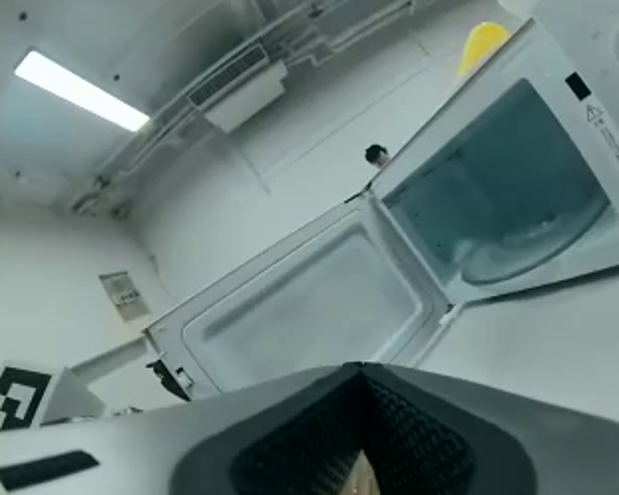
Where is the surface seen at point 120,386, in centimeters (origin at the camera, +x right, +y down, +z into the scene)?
(-198.0, 143.4, 282.5)

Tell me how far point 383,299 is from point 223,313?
0.221 metres

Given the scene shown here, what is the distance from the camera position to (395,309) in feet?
1.404

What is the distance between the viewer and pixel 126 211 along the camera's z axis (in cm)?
415.9

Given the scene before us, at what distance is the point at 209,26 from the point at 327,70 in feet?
4.818

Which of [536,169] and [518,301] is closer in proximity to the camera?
[518,301]

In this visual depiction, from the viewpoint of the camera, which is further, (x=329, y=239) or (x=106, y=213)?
(x=106, y=213)

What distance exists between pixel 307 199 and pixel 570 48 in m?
3.372

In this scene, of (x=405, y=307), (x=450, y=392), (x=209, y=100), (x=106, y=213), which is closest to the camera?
(x=450, y=392)

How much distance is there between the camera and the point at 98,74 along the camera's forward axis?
92.92 inches

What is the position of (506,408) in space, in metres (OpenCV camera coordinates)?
(0.051, 0.045, 0.066)

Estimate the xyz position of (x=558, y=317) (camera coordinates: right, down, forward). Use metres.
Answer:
(0.261, 0.080, 0.252)

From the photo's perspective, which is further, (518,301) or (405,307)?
(405,307)

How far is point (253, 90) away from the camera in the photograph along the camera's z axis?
10.221 ft

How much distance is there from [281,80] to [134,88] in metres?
1.678

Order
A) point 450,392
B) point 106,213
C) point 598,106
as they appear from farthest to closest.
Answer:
point 106,213, point 598,106, point 450,392

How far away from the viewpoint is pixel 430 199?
501 mm

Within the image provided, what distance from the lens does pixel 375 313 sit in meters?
0.418

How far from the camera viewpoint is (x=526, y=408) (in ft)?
0.207

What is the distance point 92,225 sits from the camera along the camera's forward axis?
359.9 centimetres

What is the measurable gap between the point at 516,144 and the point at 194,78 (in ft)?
11.574

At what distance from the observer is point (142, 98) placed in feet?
9.559

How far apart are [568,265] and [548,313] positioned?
0.194 feet
